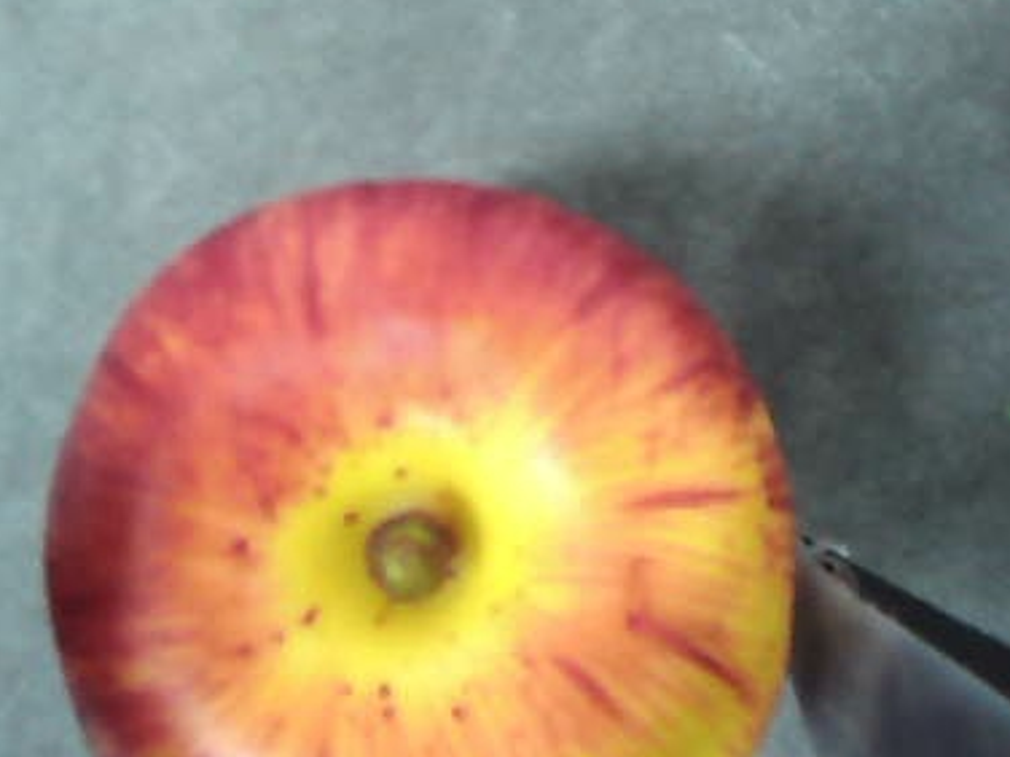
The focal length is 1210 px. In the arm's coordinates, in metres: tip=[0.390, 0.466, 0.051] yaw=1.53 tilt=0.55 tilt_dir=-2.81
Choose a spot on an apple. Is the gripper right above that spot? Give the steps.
Apple: pixel (423, 546)
Spot straight below the gripper: (385, 560)
Offset right in the picture ≈ 0.011 m
Offset up in the picture ≈ 0.003 m
Picture right, in the arm's axes = (cos(yaw), sin(yaw)) = (cos(1.53), sin(1.53)) = (0.041, 0.999)
Picture up, in the arm's axes = (-sin(yaw), cos(yaw)) = (-0.999, 0.041)
Move = offset right * picture right + offset up * picture up = 0.011 * (0.041, 0.999) + 0.003 * (-0.999, 0.041) = (-0.003, 0.011) m
New position = tip + move = (0.390, 0.466) + (-0.003, 0.011) = (0.387, 0.477) m
Length of the move = sqrt((-0.003)^2 + 0.011^2) = 0.011 m
Lined up (within 0.02 m)? 0.011 < 0.02, so yes
